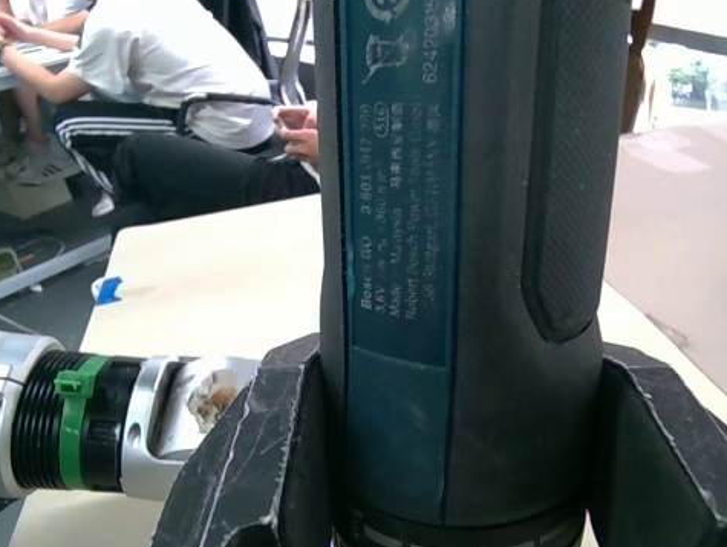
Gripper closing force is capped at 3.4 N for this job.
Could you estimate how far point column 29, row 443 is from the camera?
236 mm
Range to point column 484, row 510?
71 mm
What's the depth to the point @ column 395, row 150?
62 mm
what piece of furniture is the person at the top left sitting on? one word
Chair
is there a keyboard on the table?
No, there's no keyboard in view.
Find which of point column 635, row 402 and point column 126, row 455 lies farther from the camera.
point column 126, row 455
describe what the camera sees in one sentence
A dark grey and teal tool is held upright between two black gripper fingers above a pale table, with a silver and black device at the left and people sitting in the background.
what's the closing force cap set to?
The closing force cap is 3.4 N.
